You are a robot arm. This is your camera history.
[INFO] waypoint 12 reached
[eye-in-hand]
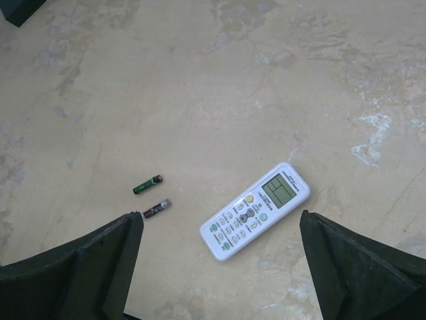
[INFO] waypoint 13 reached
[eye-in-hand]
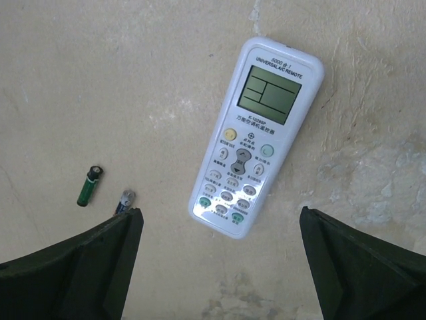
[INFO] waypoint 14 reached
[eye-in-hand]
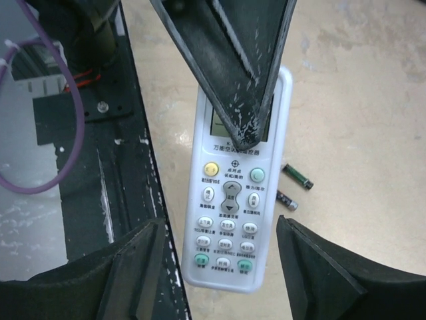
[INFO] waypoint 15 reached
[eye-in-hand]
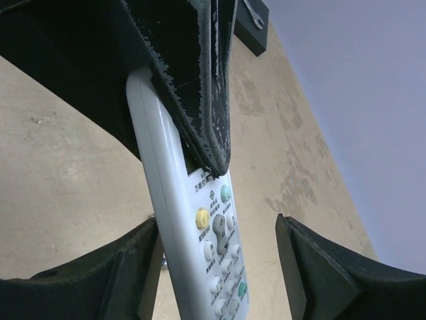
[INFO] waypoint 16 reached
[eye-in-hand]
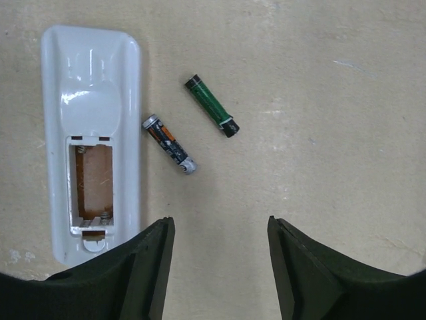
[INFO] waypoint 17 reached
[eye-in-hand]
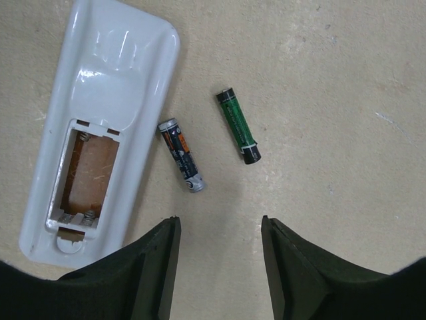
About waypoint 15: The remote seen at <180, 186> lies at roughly 4 in from the camera.
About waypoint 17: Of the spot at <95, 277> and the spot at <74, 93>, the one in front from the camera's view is the spot at <95, 277>.
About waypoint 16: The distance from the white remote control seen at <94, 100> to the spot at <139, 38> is 2 in.
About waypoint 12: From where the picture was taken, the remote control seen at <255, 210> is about 13 in away.
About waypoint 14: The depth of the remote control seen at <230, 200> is 6 in.
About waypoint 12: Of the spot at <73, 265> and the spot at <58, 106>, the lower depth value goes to the spot at <73, 265>.
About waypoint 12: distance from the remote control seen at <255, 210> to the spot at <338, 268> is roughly 9 in
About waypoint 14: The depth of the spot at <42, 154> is 14 in.
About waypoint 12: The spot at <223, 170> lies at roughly 14 in from the camera.
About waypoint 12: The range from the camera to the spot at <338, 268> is 4 in.
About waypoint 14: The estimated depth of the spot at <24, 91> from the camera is 15 in.
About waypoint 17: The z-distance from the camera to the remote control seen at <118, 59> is 5 in.
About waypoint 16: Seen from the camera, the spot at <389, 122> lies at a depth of 8 in.
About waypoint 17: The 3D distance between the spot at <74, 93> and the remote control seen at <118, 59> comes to 1 in.
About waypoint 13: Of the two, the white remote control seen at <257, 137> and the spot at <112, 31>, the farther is the spot at <112, 31>.
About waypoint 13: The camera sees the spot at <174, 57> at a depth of 8 in.
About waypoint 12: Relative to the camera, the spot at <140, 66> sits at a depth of 17 in.
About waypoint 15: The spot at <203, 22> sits 3 in from the camera.
